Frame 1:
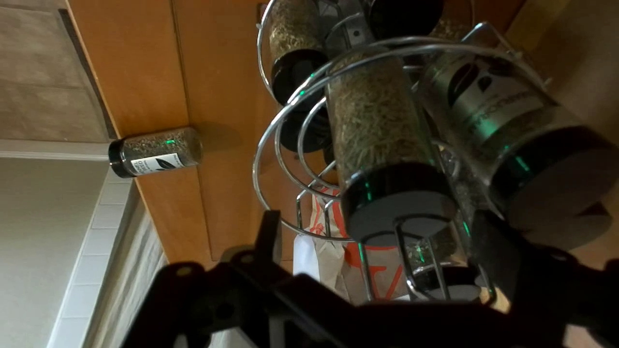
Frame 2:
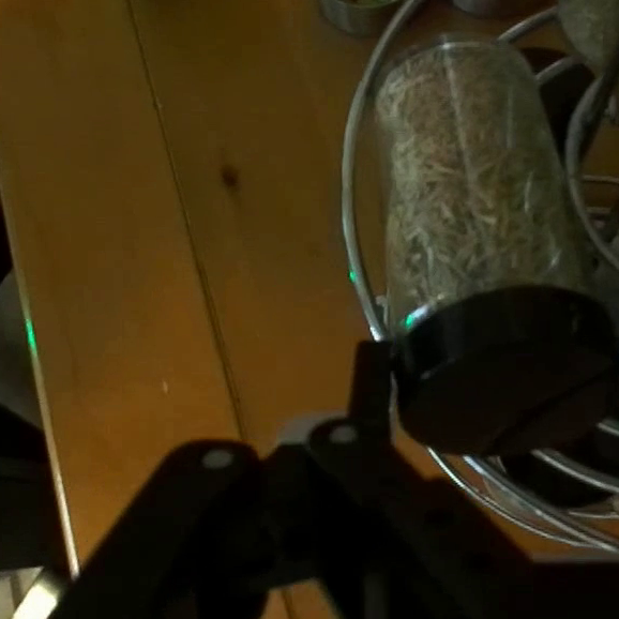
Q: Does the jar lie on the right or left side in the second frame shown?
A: right
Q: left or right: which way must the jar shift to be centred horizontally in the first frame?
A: right
